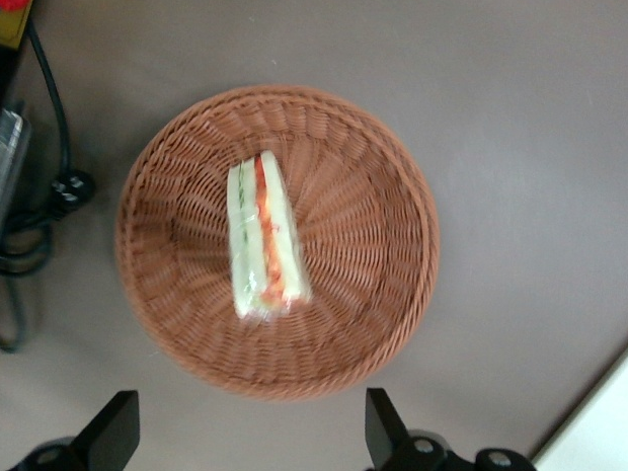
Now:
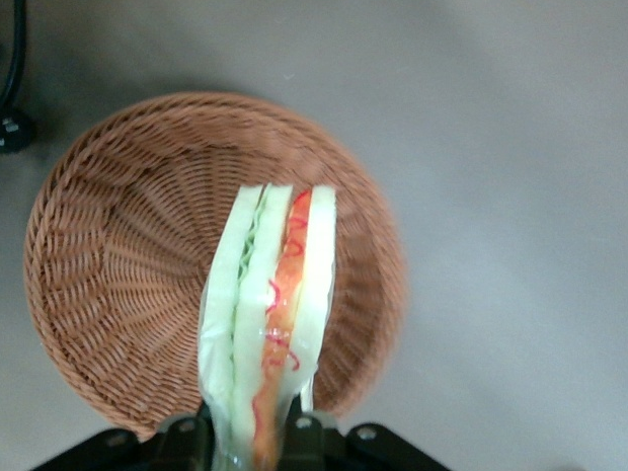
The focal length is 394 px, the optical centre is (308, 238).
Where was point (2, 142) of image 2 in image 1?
[75, 197]
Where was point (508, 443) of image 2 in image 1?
[579, 310]
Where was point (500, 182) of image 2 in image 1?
[485, 82]
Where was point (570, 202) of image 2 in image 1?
[554, 75]
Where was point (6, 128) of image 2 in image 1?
[74, 185]
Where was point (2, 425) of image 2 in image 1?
[145, 432]
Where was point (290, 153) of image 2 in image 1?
[299, 120]
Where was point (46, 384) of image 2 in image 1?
[167, 387]
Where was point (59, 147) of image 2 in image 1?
[114, 188]
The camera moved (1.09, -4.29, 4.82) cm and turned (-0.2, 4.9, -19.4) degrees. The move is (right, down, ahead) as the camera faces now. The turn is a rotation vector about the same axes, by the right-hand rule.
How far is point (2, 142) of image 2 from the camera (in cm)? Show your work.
In image 1: (75, 197)
Lens distortion: small
Without the rotation = (75, 197) rotated by (0.2, -4.9, 19.4) degrees = (57, 108)
Shift in x = 57 - 2 = 55 px
Pixels from centre = 57 - 308 = -251 px
Depth = (focal length × move right - pixels from centre × move ahead) / shift = (394 × 1.09 - (-251) × 4.82) / 55 = (429.46 - (-1209.82)) / 55 = 1639.28 / 55 = 29.8 cm
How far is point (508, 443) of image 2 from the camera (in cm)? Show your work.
In image 1: (579, 310)
Lens distortion: small
Without the rotation = (579, 310) rotated by (0.2, -4.9, 19.4) degrees = (496, 381)
Shift in y = 381 - 443 = -62 px
Pixels from centre = 381 - 238 = 143 px
Depth = (focal length × move down - pixels from centre × move ahead) / shift = (394 × (-4.29) - 143 × 4.82) / (-62) = (-1690.26 - 689.26) / (-62) = -2379.52 / (-62) = 38.4 cm
